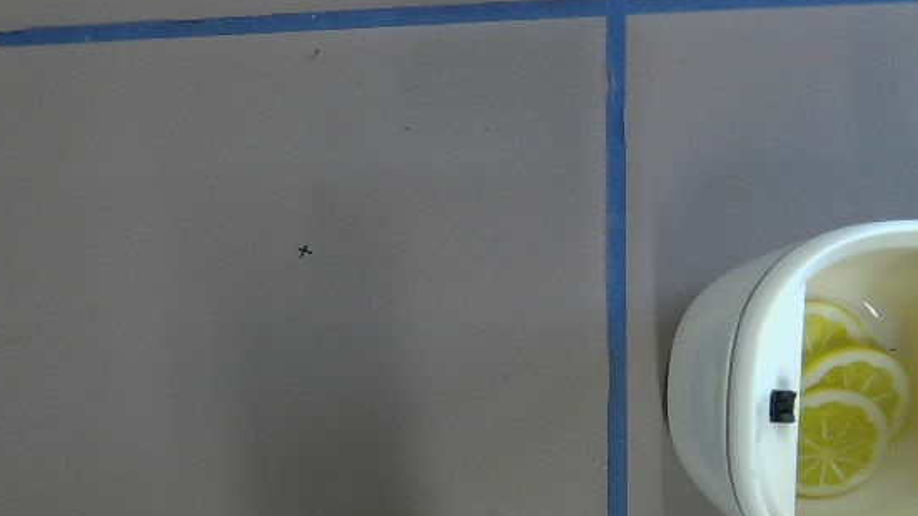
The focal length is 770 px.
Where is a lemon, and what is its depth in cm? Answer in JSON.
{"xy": [842, 423], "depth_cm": 38.3}
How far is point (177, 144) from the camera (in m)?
0.428
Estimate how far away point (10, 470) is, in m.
0.441
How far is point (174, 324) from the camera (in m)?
0.430
